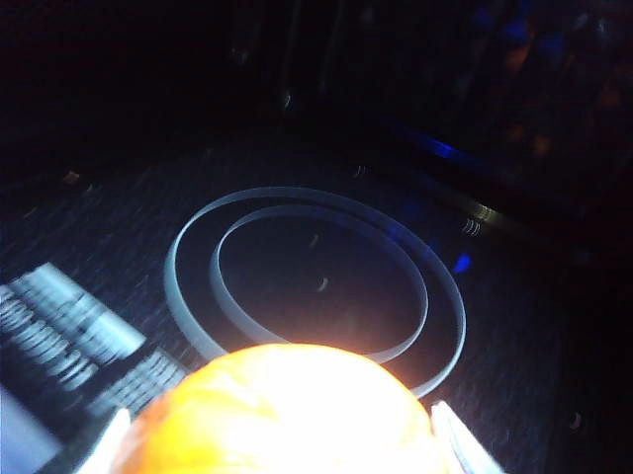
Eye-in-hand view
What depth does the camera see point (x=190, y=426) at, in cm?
8.4 cm

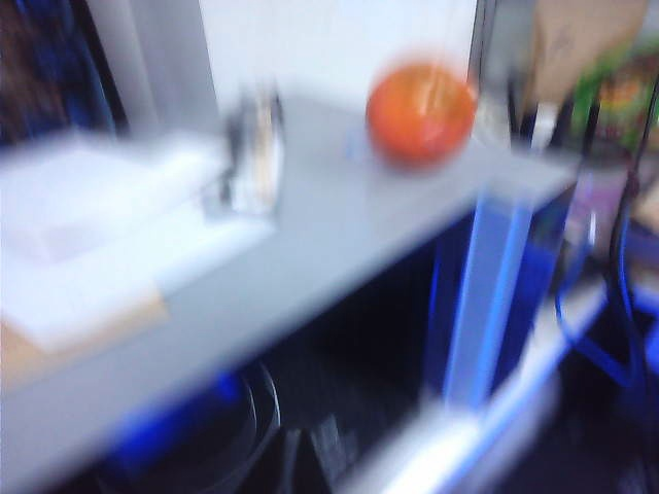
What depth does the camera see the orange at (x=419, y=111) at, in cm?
30.0 cm

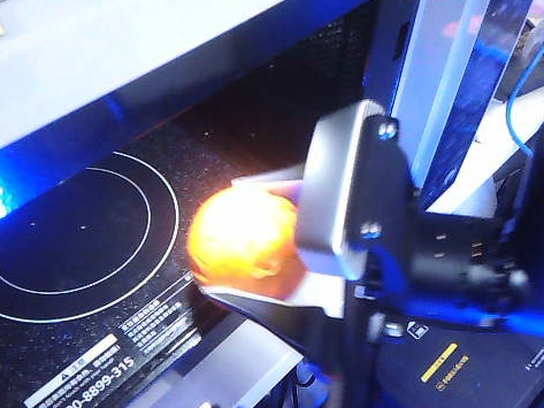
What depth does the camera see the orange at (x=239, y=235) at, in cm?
28.1 cm

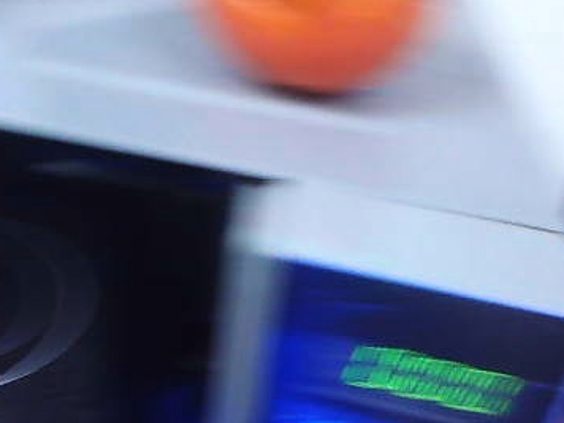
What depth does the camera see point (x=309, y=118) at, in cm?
20.9 cm

